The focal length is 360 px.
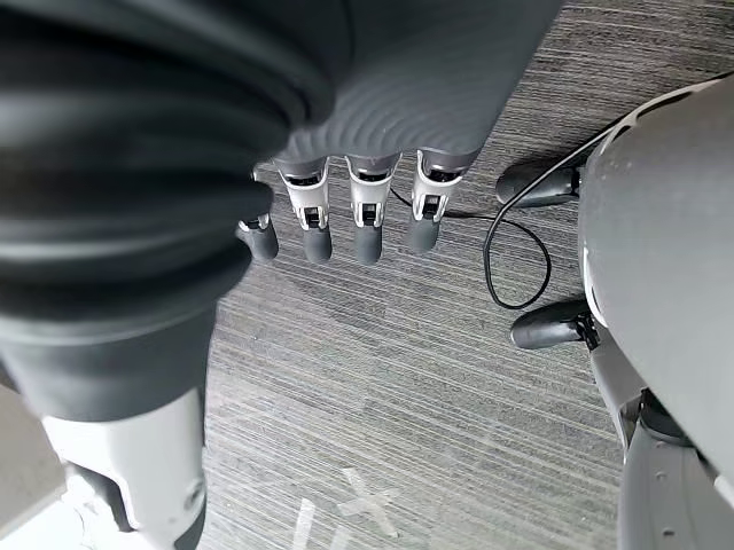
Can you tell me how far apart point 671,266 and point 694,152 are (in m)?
0.050

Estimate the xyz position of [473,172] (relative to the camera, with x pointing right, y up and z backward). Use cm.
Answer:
(20.4, 20.2, -60.1)

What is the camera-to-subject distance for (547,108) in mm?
532

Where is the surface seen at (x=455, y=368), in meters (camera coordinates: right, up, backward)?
(0.214, -0.151, -0.736)

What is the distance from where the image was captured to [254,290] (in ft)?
2.965

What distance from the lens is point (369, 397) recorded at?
86.1 centimetres

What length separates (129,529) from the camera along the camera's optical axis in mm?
93

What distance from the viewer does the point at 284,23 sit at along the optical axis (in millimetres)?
60

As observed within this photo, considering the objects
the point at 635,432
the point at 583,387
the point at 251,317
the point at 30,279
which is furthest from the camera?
the point at 251,317

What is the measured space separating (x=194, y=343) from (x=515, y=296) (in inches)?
25.96

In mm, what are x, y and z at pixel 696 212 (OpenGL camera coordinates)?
(138, 33, -144)

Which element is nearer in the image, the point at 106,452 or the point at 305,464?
the point at 106,452

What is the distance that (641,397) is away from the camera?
0.358m

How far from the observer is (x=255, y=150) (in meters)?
0.058

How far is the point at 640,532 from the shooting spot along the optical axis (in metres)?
0.259

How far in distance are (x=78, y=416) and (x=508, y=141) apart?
0.640 meters

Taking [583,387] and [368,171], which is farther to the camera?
[583,387]

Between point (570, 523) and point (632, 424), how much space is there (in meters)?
0.544

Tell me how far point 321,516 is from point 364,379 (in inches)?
23.08

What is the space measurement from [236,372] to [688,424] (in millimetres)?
1034

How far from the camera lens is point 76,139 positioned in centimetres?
4.1

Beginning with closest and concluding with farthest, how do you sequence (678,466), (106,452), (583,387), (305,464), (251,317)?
1. (106,452)
2. (678,466)
3. (583,387)
4. (251,317)
5. (305,464)
